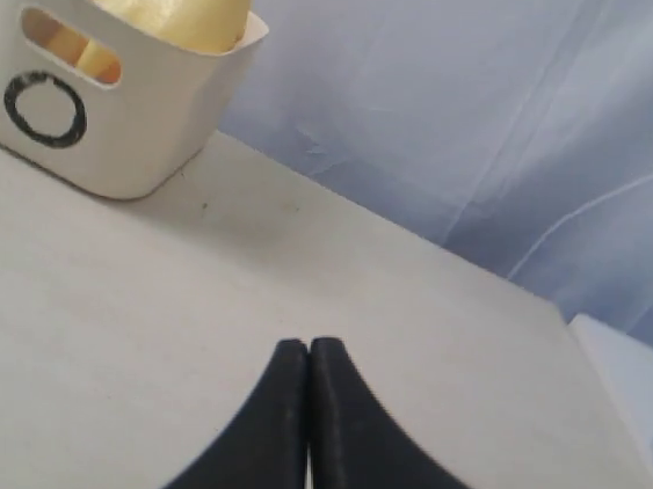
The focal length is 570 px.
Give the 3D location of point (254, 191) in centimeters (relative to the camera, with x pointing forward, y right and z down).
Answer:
(60.4, -7.7, -5.6)

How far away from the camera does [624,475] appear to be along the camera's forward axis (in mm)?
506

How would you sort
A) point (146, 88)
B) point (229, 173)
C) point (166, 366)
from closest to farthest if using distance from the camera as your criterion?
1. point (166, 366)
2. point (146, 88)
3. point (229, 173)

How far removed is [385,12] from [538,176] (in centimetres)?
29.1

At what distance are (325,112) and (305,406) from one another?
704 mm

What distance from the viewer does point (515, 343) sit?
23.97 inches

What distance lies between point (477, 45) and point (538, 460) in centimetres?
47.5

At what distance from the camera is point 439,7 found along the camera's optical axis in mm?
687

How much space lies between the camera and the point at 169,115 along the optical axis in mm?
432

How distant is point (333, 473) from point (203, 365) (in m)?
0.317

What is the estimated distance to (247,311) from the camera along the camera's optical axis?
17.32 inches

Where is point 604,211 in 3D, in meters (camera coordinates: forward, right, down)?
(0.769, 0.365, -0.044)

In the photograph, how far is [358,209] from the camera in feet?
2.294

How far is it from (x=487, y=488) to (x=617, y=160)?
498 millimetres

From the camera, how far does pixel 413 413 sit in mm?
437

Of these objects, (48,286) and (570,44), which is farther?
(570,44)

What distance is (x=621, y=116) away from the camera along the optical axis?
2.329 ft

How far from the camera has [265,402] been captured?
0.090 m

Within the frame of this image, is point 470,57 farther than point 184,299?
Yes

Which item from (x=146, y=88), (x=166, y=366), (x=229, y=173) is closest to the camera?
(x=166, y=366)

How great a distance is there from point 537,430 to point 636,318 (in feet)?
1.397

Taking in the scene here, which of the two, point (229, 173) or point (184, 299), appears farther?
point (229, 173)

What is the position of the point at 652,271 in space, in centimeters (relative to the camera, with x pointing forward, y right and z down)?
(79.5, 43.9, 3.6)
